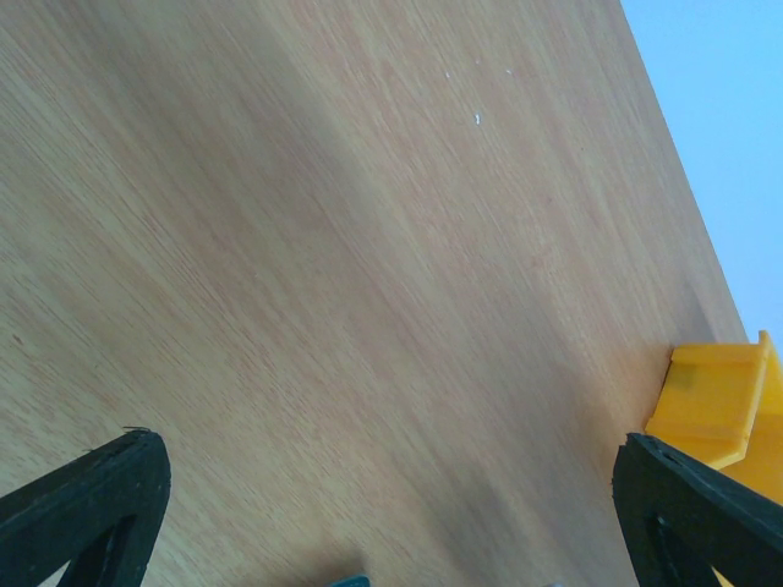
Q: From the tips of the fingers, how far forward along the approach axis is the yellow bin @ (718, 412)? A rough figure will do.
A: roughly 10 in
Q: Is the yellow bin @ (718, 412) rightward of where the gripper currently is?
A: yes
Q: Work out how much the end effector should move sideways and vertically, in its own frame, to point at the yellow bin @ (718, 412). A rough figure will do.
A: 11 in right and 8 in down
